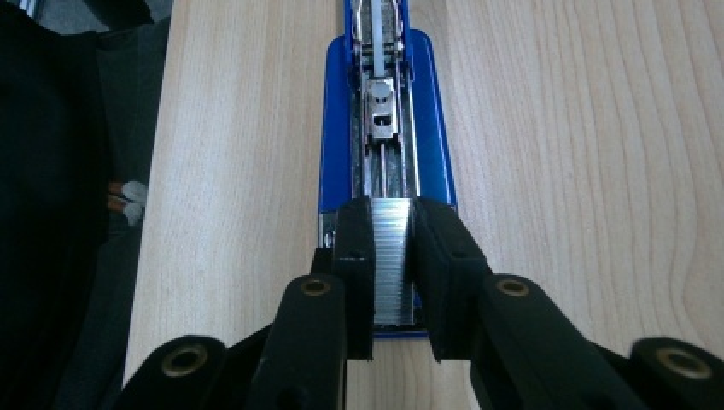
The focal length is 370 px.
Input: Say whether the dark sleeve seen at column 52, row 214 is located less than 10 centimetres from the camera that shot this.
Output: No.
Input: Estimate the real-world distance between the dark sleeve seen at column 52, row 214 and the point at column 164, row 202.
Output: It's about 9.7 centimetres.
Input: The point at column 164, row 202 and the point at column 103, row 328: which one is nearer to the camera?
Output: The point at column 164, row 202, I think.
